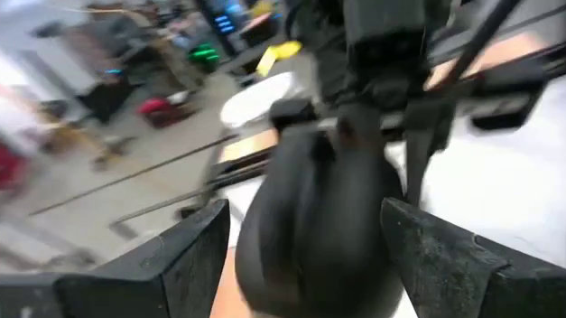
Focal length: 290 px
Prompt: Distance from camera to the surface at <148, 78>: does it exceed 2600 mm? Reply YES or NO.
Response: YES

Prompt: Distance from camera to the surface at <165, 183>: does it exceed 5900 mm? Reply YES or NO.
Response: NO

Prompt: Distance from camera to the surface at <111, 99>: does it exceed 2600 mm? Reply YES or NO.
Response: YES

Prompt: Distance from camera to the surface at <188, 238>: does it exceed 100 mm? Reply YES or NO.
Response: NO

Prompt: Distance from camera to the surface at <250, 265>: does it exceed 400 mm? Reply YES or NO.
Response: NO

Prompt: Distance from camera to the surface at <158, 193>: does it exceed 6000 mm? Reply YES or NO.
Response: NO

